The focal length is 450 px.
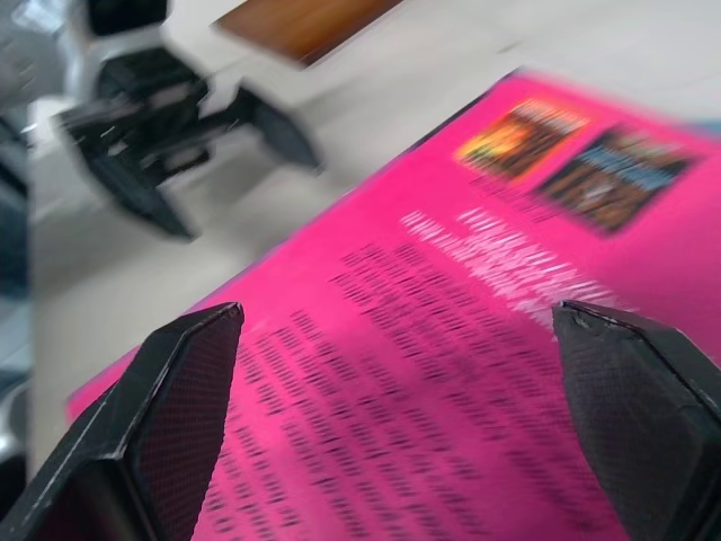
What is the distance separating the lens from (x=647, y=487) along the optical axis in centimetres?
6.5

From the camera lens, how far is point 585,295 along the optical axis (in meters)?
0.134

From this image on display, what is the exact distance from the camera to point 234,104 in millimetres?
247

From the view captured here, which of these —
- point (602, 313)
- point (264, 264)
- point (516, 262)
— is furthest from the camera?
point (264, 264)

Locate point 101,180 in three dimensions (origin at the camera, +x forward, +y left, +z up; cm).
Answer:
(20.7, 12.1, 4.2)

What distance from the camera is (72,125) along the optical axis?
8.10 inches

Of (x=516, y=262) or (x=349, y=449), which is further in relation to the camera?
(x=516, y=262)

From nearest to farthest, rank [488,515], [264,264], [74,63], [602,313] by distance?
[602,313], [488,515], [264,264], [74,63]

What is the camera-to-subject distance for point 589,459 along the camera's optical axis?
82mm

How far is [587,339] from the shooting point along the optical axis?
0.083 metres

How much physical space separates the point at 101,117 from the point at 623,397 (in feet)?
0.772

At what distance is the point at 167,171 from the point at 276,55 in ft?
0.670

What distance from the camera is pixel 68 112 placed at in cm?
21.4

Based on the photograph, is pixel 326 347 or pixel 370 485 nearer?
pixel 370 485

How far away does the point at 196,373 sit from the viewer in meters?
0.073

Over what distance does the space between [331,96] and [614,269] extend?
10.11 inches

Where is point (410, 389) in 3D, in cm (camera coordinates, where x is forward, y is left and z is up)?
(13.2, -1.6, -3.6)

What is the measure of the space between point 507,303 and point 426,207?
51mm

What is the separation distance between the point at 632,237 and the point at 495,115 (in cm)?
8.0

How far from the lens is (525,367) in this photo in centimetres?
12.7

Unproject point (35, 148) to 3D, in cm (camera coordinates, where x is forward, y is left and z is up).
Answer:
(42.5, 31.4, 11.9)

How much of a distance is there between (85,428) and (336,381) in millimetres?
88

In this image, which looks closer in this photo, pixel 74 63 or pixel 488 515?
pixel 488 515
